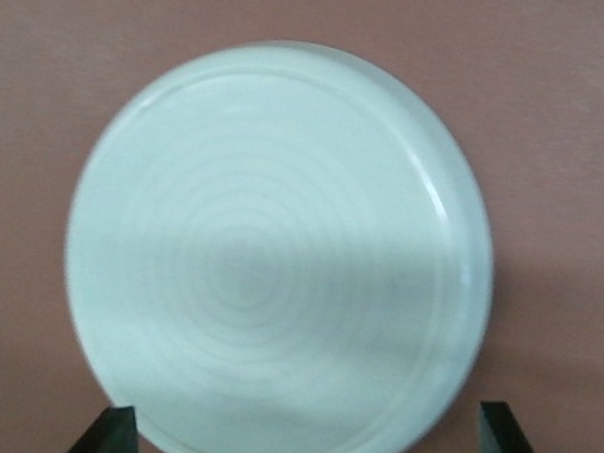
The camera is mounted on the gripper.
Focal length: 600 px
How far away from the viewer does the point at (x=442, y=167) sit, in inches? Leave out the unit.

8.2

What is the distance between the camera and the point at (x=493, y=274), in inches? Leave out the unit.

8.6

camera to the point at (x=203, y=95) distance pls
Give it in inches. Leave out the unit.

9.3

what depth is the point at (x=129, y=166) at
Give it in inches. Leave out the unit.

9.9

